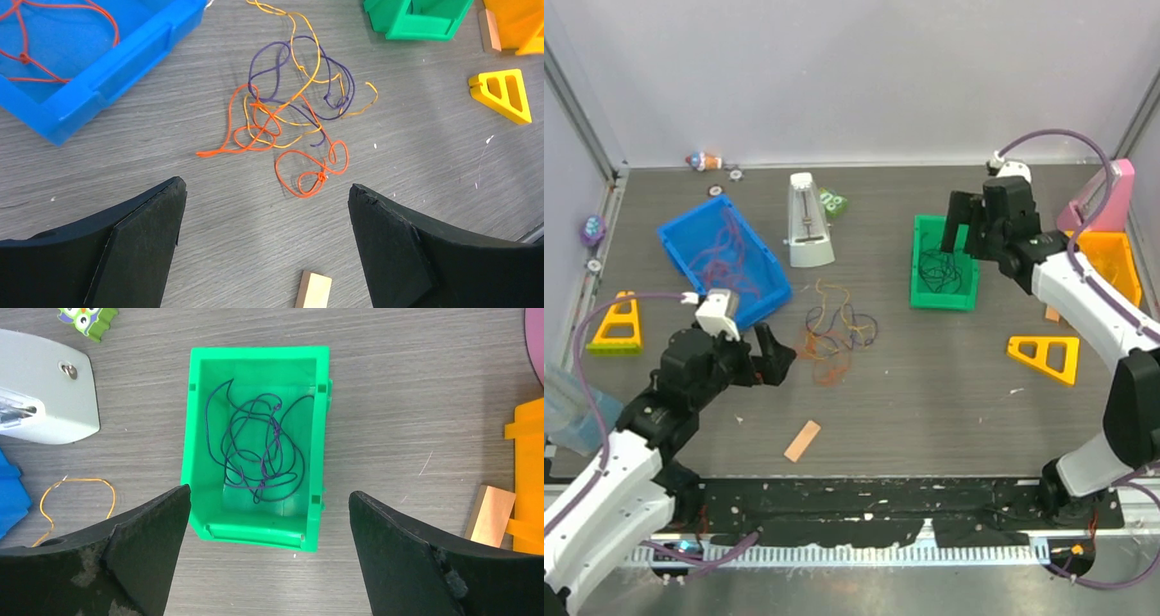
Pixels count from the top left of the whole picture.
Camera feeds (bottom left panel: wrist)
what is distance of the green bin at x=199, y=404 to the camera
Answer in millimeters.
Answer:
243 millimeters
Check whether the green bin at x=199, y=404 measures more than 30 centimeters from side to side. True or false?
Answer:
false
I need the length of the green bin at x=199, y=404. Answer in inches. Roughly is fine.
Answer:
7 inches
